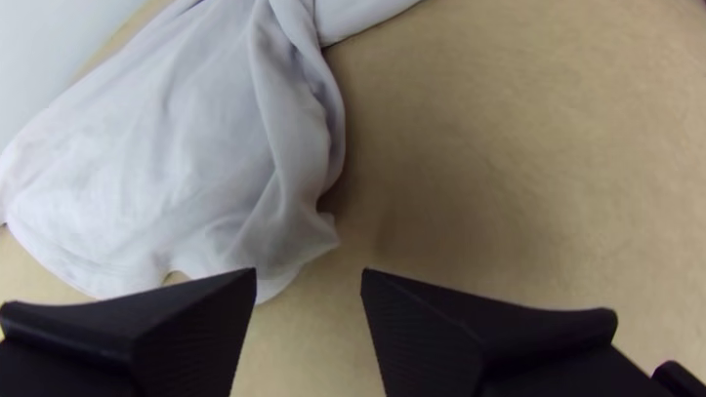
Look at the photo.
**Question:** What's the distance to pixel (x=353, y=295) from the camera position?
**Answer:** 5.3 inches

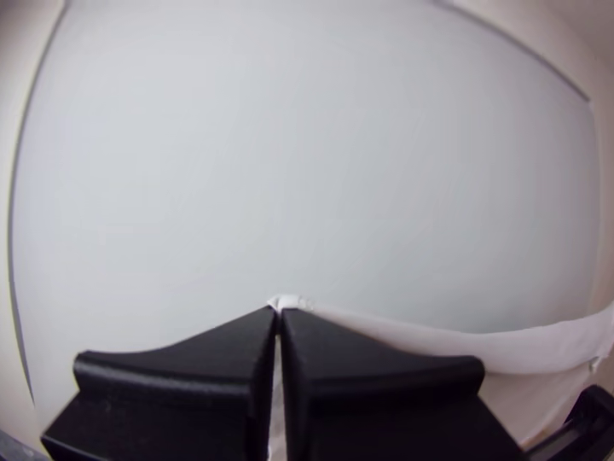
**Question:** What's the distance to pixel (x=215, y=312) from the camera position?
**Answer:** 21.1 inches

